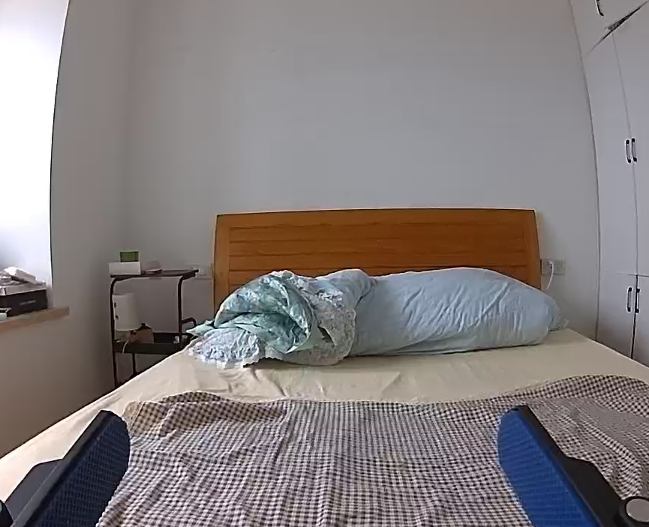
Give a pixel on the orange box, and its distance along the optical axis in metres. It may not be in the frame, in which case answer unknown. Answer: unknown
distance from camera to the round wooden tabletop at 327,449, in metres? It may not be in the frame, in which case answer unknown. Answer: unknown
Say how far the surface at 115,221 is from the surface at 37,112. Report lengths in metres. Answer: 0.80 m
